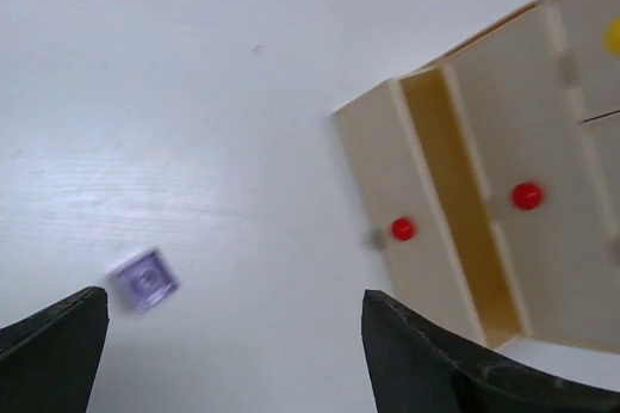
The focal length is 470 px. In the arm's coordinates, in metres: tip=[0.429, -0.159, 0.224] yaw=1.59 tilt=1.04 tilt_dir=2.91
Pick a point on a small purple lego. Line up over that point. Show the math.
Small purple lego: at (144, 278)
Where the gripper would land: (141, 298)
Gap right in the picture: about 0.001 m
Gap up in the picture: about 0.012 m
Picture right, in the arm's axes = (cos(yaw), sin(yaw)) = (cos(1.59), sin(1.59)) = (-0.019, 1.000)
Picture up, in the arm's axes = (-sin(yaw), cos(yaw)) = (-1.000, -0.019)
Move = gap right * picture right + gap up * picture up = 0.001 * (-0.019, 1.000) + 0.012 * (-1.000, -0.019) = (-0.012, 0.001) m
New position = tip + move = (0.429, -0.159) + (-0.012, 0.001) = (0.417, -0.158) m
Distance to move = sqrt((-0.012)^2 + 0.001^2) = 0.012 m
Lined up before the move (within 0.02 m)? 0.012 < 0.02, so yes
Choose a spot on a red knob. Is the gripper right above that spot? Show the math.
Red knob: at (526, 197)
Where the gripper would land: (141, 298)
Gap right in the picture: about 0.244 m
Gap up in the picture: about 0.068 m
Picture right, in the arm's axes = (cos(yaw), sin(yaw)) = (cos(1.59), sin(1.59)) = (-0.019, 1.000)
Picture up, in the arm's axes = (-sin(yaw), cos(yaw)) = (-1.000, -0.019)
Move = gap right * picture right + gap up * picture up = 0.244 * (-0.019, 1.000) + 0.068 * (-1.000, -0.019) = (-0.073, 0.243) m
New position = tip + move = (0.429, -0.159) + (-0.073, 0.243) = (0.356, 0.084) m
Distance to move = sqrt((-0.073)^2 + 0.243^2) = 0.254 m
Lined up (within 0.02 m)? 0.254 >= 0.02, so no
